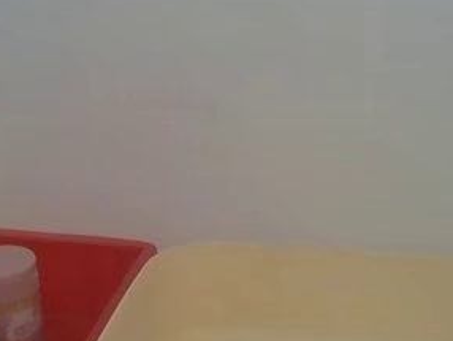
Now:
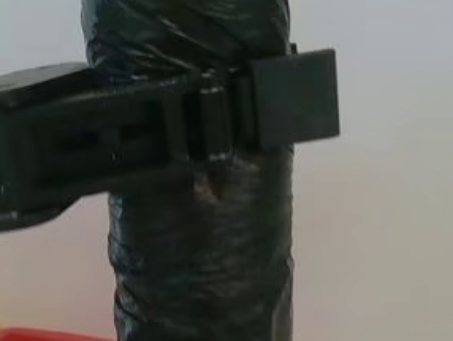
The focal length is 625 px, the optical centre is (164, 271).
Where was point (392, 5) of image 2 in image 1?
out of view
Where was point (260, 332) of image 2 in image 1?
moved
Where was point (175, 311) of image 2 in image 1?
moved
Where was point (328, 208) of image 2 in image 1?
[254, 89]
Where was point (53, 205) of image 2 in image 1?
moved
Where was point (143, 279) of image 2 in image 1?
moved
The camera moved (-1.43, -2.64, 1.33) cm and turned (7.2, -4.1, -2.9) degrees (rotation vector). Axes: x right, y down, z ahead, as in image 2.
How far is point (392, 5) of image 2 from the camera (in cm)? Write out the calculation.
Match in image 1: out of view, so can't triangulate
Depth ≈ 39.1 cm
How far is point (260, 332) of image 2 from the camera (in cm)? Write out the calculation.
Match in image 1: it moved, so can't triangulate
Depth ≈ 14.1 cm
